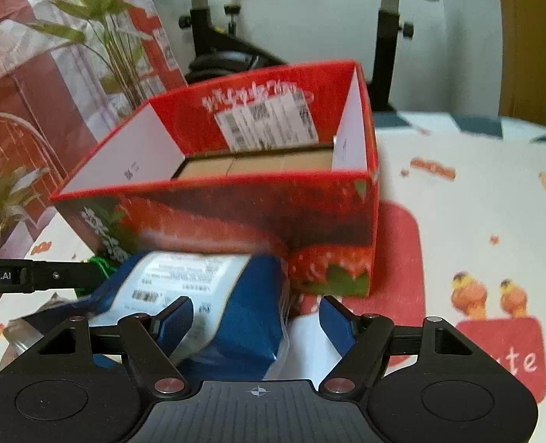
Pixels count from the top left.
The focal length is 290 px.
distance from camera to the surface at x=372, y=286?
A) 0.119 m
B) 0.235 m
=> B
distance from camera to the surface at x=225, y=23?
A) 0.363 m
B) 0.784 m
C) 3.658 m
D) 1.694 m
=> B
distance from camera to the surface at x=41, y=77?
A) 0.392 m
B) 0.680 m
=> A
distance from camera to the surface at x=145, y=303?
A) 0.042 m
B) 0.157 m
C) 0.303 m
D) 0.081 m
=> B
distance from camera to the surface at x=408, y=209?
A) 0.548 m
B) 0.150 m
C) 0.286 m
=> C
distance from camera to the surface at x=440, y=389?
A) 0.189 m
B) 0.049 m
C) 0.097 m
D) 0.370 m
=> B
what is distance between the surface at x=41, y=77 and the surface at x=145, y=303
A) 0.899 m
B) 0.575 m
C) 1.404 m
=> B
